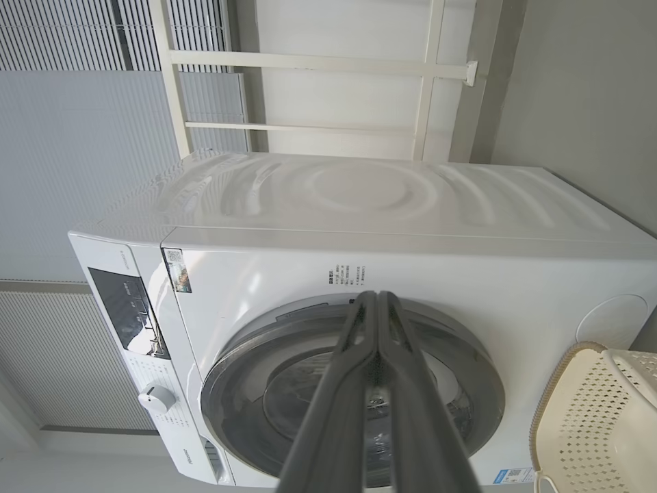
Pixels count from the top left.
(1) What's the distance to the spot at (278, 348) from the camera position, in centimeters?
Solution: Approx. 43.4 centimeters
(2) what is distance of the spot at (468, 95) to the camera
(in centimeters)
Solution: Approx. 99.3 centimeters
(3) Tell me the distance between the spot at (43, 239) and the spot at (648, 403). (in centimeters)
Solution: Approx. 181.9 centimeters
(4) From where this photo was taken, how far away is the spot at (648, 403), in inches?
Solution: Approx. 11.9 inches
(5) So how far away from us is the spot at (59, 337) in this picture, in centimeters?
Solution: Approx. 173.8 centimeters
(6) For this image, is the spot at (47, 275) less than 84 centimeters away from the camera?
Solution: Nope
